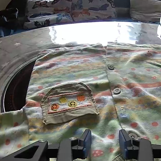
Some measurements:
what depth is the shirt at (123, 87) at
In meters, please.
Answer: 0.233
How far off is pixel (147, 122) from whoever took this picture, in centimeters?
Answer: 17.6
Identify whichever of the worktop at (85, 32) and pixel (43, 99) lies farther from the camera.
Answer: worktop at (85, 32)
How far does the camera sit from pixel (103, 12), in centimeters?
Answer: 169.4
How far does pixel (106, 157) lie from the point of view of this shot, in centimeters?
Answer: 14.4
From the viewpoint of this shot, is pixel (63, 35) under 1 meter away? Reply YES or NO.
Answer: YES.
